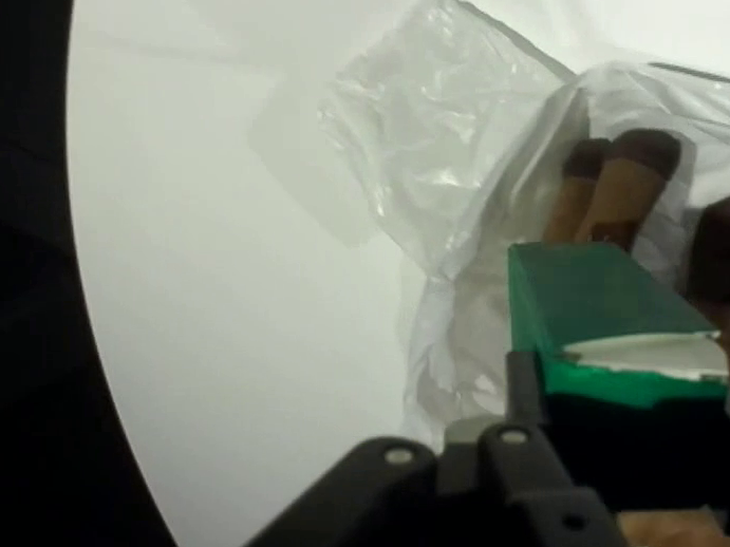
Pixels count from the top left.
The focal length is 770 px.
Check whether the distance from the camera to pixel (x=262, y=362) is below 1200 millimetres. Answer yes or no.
Yes
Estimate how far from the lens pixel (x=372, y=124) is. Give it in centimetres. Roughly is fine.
40 centimetres
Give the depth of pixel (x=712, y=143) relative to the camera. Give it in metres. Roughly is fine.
0.29 metres
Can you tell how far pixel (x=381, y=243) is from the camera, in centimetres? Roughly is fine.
44 centimetres
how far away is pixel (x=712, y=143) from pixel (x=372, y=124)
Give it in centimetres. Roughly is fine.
17 centimetres
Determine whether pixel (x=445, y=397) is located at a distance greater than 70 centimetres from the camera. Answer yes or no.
No
